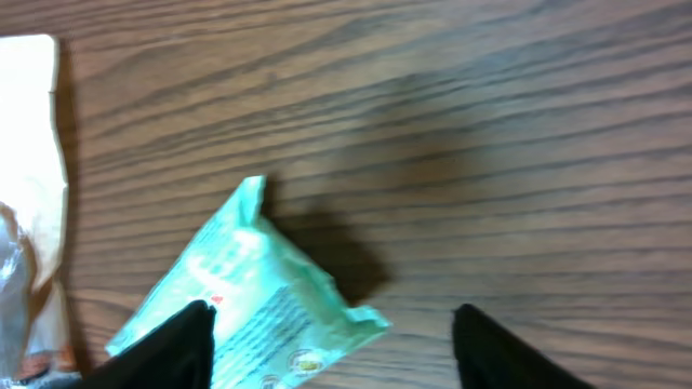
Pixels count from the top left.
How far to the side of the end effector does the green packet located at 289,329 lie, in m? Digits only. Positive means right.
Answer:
-0.020
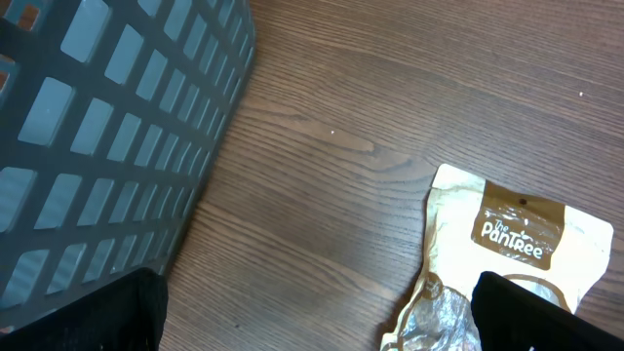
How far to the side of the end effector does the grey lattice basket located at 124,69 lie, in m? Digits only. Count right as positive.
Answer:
-0.091
